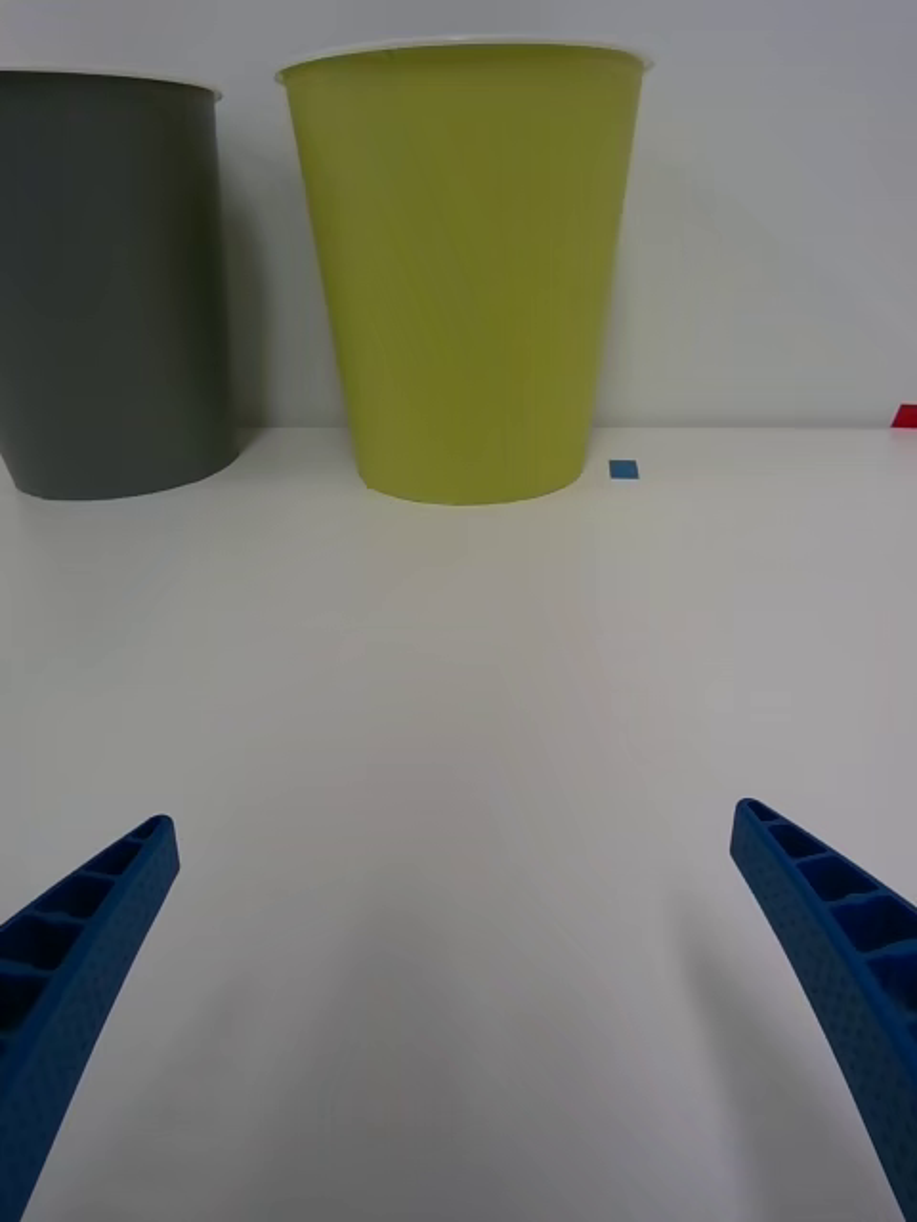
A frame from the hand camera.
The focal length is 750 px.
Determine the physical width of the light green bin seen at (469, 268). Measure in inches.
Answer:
6.7
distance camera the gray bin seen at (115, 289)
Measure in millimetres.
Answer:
437
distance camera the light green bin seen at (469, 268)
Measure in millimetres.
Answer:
389
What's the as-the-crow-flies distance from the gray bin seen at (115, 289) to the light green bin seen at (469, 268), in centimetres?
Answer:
21.3
